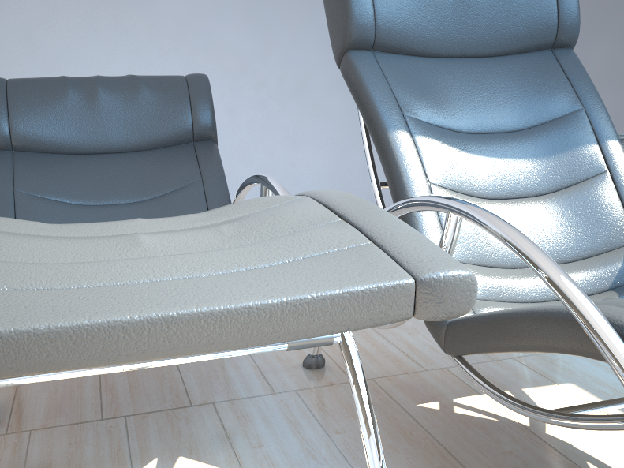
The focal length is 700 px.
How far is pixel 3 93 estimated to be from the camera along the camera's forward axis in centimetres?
218

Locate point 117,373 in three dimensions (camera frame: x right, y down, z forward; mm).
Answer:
(-633, 456, 2262)

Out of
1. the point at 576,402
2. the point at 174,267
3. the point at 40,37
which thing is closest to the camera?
the point at 174,267

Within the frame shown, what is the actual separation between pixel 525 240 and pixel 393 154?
640mm

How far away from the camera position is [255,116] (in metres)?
4.25

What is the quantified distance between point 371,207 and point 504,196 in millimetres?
924

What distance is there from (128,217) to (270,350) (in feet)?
2.96

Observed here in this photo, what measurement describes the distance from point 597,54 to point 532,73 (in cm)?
241

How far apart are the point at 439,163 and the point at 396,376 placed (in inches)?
30.4

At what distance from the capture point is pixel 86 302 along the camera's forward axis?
25.4 inches

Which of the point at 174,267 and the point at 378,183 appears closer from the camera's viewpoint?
the point at 174,267

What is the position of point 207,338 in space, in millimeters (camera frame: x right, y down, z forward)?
(-94, 94, 626)

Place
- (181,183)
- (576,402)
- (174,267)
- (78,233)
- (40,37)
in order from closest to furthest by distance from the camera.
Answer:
(174,267)
(78,233)
(576,402)
(181,183)
(40,37)

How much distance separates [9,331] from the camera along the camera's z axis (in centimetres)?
57

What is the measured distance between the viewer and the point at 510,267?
1673 mm

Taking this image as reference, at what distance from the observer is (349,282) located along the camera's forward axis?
0.67 metres

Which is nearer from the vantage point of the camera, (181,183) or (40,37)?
(181,183)

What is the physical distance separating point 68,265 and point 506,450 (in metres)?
1.31

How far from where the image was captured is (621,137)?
2.78 m

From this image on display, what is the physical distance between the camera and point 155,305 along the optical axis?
63cm

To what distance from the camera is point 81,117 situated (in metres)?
2.24

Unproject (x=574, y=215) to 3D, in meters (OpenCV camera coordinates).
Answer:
(0.66, -0.05, 1.77)

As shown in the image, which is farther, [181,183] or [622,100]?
[622,100]
